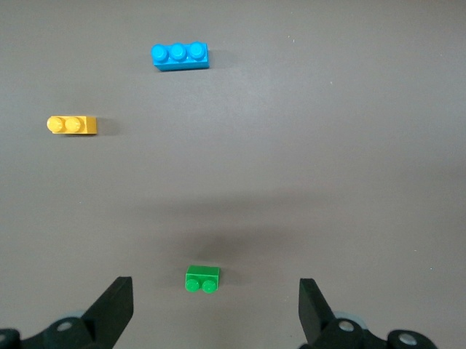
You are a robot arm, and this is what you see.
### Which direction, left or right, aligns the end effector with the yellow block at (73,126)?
Pretty sure it's left.

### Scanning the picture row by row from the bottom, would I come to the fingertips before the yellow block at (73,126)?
Yes.

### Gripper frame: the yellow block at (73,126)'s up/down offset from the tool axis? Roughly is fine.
123 millimeters up in the tool frame.

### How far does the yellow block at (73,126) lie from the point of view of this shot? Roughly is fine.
Approximately 486 millimeters.

